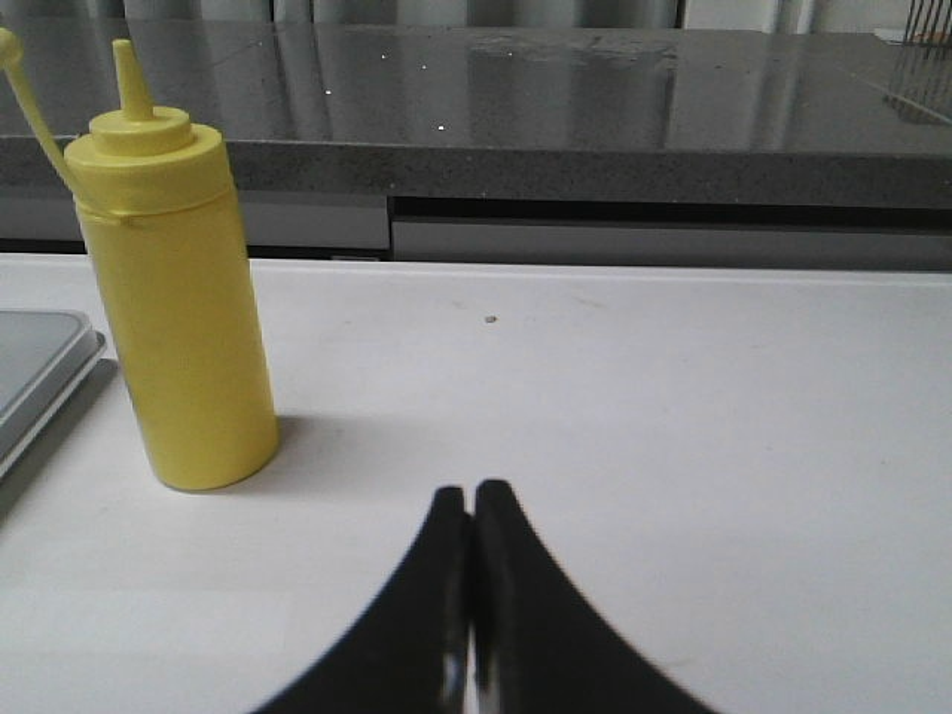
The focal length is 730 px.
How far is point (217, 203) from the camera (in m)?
0.30
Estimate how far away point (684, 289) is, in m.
0.55
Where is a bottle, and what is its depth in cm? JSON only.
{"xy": [150, 182], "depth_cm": 27.7}
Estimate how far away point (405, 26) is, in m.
1.04
